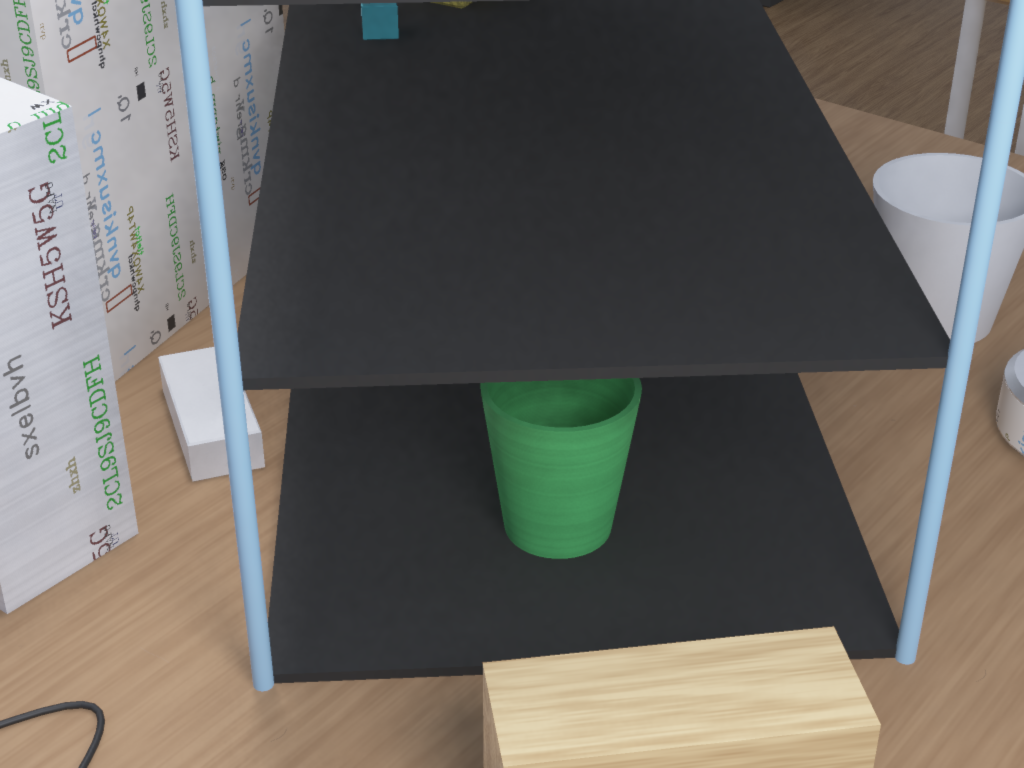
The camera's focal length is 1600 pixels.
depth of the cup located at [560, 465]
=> I'd say 684 mm.
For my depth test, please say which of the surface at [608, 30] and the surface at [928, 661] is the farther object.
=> My answer is the surface at [608, 30].
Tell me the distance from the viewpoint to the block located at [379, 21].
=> 859 mm from the camera.
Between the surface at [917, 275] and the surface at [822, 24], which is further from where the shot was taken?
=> I think the surface at [822, 24].
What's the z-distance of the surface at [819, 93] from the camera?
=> Depth: 3033 mm.
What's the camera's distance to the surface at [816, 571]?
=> The camera is 715 mm from the surface at [816, 571].
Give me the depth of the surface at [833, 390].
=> That's 848 mm.
